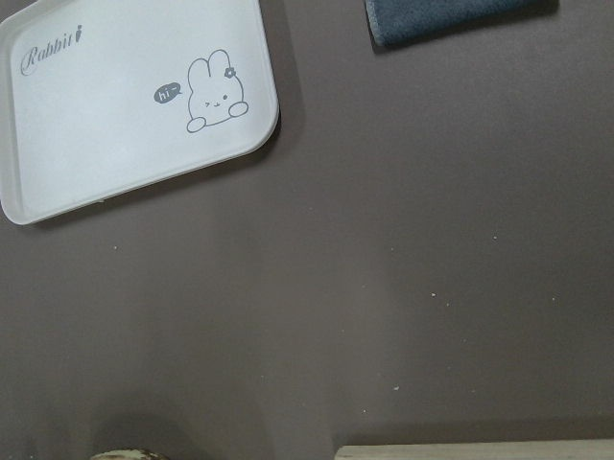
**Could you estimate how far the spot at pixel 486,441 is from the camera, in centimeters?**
28.1

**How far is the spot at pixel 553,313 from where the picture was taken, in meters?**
0.273

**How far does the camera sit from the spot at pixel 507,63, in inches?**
11.5

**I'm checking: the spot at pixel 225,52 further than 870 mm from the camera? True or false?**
false

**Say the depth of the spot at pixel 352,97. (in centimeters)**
33.0

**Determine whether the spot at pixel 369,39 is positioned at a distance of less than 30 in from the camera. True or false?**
true

